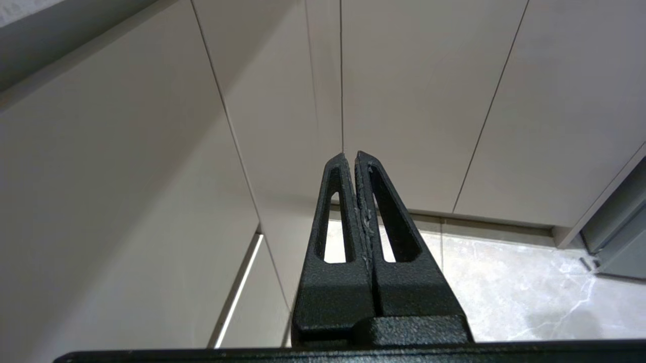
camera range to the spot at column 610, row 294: 84.5 centimeters
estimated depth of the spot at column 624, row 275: 86.0 centimeters
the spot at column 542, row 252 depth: 93.9 centimeters
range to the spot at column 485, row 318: 83.0 centimeters
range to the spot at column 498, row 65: 60.6 centimeters
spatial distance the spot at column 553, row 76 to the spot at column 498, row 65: 10.3 centimeters
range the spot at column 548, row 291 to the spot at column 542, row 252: 12.3 centimeters
